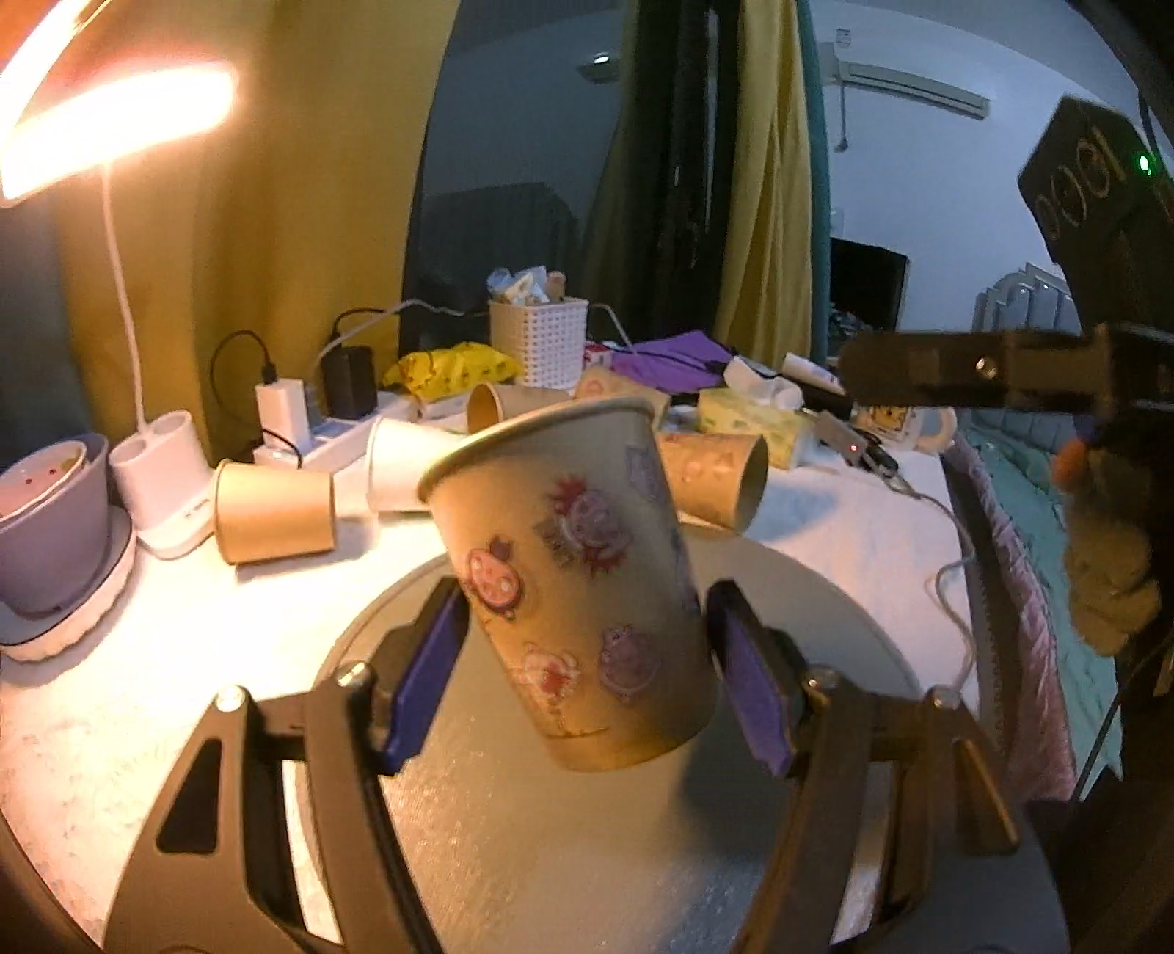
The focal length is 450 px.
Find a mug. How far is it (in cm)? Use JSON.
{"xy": [552, 508], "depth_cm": 9.0}
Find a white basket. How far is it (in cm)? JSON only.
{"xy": [544, 339], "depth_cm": 51.1}
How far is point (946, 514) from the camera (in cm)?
34.7
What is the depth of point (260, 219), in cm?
26.8
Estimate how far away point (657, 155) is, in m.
0.96
